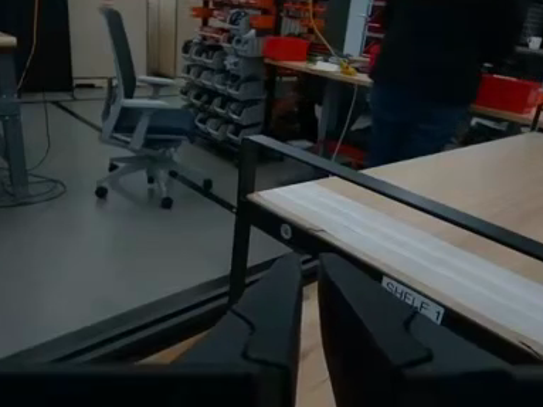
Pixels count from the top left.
Tell me how far into the scene the surface at (223, 125) sits, measured from the camera.
Around 3.30 m.
What's the camera depth reading for the surface at (133, 207)?
About 2.38 m.
Which one is less deep in the scene, the surface at (404, 332) or the surface at (322, 393)?
The surface at (404, 332) is closer.
How far is the surface at (433, 301) from where the picture was taken?
0.17 m from the camera.
Estimate the distance between the camera and the surface at (251, 84).
The surface at (251, 84) sits about 3.10 m away.
Where along the depth axis is the surface at (227, 65), counting from the camera?
Estimated at 3.10 m.
